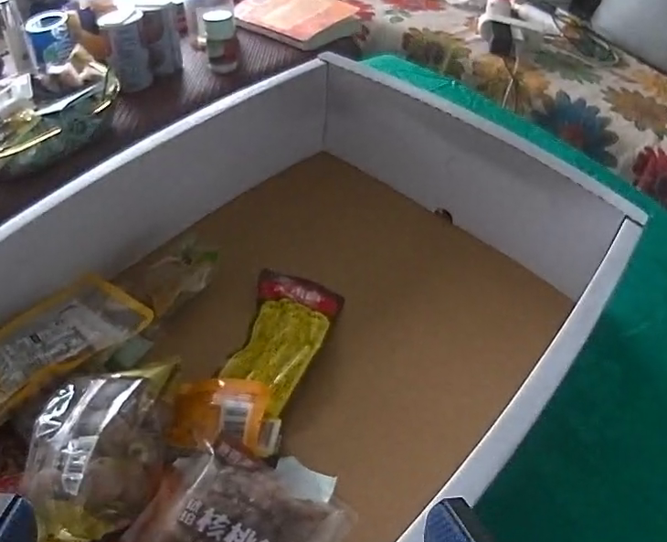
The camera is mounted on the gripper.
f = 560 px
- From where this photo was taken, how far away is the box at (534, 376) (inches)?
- The box at (534, 376) sits about 10.2in away.
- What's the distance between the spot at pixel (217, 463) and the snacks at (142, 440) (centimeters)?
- 4.4cm
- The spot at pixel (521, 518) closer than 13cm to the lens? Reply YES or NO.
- NO
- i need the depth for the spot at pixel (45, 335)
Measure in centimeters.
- 32.7cm.
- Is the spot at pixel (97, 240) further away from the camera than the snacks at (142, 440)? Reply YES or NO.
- YES
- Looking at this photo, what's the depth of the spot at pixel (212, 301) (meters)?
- It's 0.396m away.
